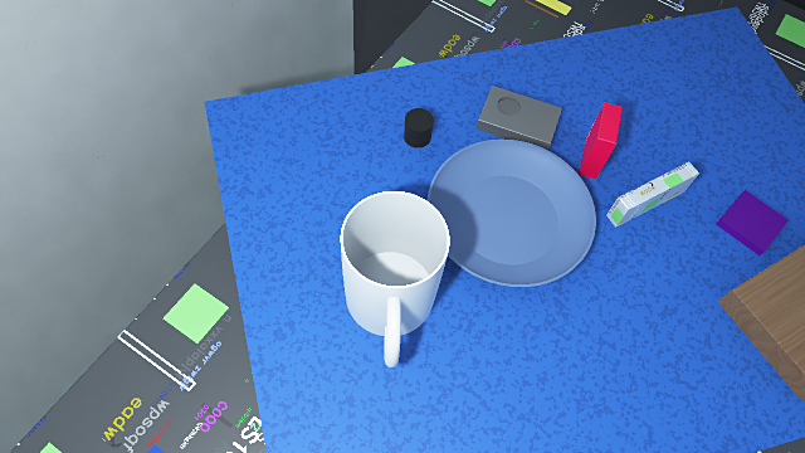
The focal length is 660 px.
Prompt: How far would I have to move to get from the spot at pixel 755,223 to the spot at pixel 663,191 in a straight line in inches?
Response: 3.8

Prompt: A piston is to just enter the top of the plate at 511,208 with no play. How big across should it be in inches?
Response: 5.8

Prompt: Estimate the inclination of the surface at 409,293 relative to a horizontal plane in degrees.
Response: 90

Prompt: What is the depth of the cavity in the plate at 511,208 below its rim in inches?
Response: 0.7

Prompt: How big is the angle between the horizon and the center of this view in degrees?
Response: 61

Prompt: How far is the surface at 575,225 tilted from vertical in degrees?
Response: 61

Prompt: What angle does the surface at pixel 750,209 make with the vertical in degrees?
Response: 90

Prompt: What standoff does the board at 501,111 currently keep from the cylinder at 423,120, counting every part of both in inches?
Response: 1.8

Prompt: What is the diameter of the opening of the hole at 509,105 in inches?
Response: 0.9

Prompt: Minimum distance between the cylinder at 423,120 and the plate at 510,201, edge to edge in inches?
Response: 1.3

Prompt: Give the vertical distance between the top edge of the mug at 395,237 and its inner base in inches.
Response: 3.8

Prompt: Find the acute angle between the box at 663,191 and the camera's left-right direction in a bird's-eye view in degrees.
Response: 29

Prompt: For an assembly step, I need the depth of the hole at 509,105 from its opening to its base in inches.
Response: 0.2

